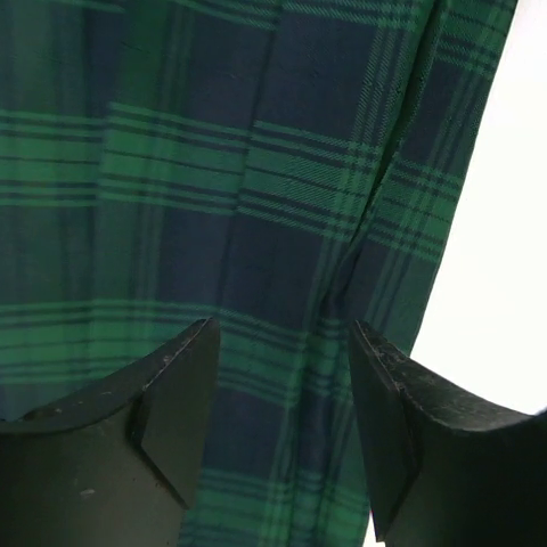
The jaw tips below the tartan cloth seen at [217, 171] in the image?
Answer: yes
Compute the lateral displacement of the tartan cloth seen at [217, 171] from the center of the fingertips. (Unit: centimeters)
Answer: left 3.0 cm
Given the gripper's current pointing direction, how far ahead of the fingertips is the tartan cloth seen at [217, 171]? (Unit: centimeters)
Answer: 8.0 cm
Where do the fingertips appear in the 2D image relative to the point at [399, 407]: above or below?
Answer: above
